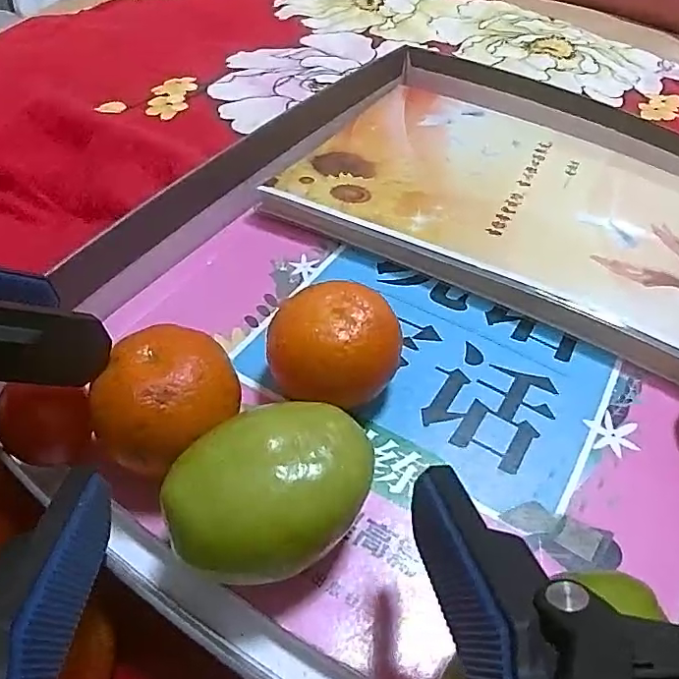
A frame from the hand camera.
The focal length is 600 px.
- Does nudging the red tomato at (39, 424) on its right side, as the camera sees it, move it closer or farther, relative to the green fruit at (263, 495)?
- Farther.
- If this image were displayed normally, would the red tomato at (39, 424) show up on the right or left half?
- Left.
